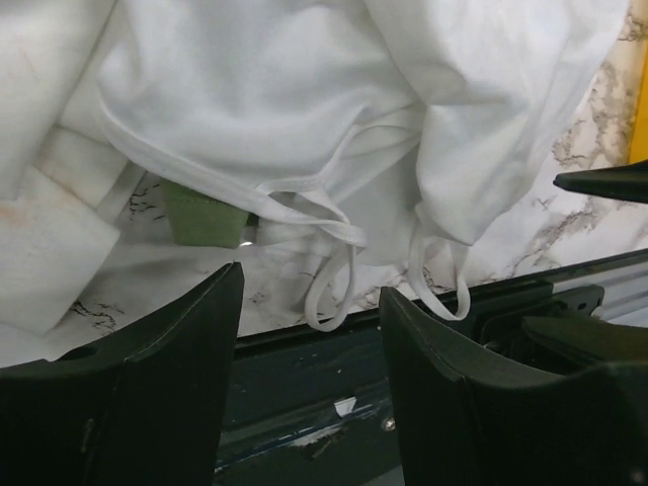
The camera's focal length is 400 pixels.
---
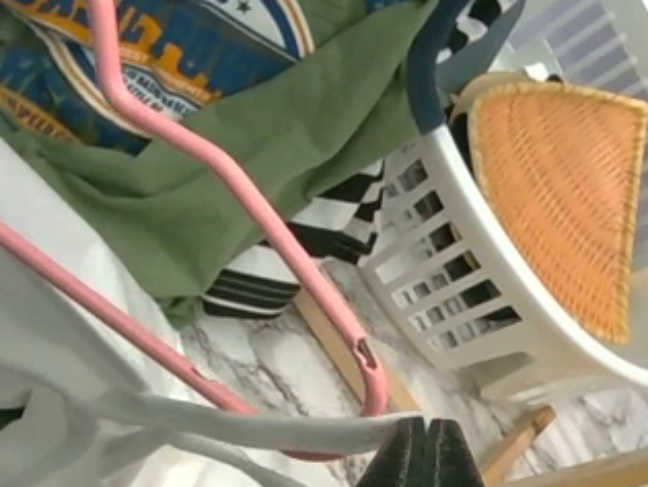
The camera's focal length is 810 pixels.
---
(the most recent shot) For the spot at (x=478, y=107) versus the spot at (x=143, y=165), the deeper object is the spot at (x=478, y=107).
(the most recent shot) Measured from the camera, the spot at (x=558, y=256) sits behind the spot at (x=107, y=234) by 17 centimeters.
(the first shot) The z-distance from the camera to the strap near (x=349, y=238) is 18 centimeters.
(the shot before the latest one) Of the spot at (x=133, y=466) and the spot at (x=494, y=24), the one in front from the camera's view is the spot at (x=133, y=466).
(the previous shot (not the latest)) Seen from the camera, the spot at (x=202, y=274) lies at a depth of 18 centimeters.
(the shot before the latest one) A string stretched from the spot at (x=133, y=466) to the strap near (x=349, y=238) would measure 12 centimeters.
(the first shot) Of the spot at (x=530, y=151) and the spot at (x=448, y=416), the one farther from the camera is the spot at (x=530, y=151).
